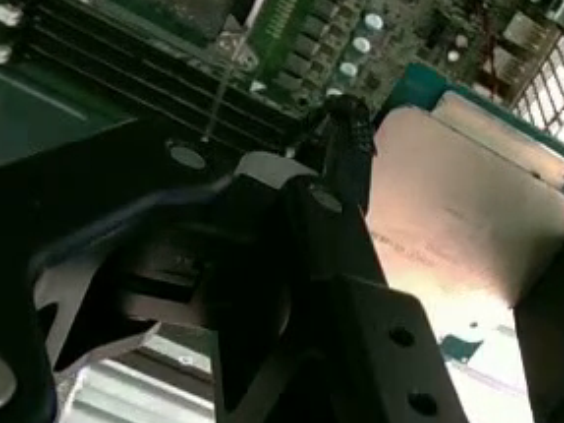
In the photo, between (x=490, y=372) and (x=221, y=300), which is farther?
(x=490, y=372)

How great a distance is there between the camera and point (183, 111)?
412mm

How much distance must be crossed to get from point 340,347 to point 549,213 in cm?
7.9

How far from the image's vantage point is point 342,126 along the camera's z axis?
0.143m

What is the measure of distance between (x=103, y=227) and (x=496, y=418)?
0.456 metres

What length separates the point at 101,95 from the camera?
0.417m

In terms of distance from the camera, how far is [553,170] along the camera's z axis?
5.64 inches

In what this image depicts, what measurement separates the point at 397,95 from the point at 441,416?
0.256ft

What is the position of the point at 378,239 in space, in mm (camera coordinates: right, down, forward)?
(19, 6, 154)

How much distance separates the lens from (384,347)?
0.275 feet

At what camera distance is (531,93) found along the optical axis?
13.02 inches

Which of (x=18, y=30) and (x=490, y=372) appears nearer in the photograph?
(x=18, y=30)

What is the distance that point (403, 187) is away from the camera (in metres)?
0.148

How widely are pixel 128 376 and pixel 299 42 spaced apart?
0.869 ft

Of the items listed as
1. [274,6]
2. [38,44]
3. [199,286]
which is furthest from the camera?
[38,44]

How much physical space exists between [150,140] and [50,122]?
30.3cm

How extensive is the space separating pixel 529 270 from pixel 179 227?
0.079m

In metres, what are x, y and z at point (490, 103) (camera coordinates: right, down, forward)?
(0.038, -0.020, 0.141)

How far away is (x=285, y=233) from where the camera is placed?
10.7 centimetres

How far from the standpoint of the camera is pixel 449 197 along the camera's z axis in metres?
0.148

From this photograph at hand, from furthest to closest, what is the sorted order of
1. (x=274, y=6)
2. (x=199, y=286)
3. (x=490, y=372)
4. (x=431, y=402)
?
(x=490, y=372)
(x=274, y=6)
(x=199, y=286)
(x=431, y=402)

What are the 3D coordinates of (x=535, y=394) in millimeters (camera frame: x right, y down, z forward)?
(46, 33, 136)

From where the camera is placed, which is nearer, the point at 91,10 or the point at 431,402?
the point at 431,402
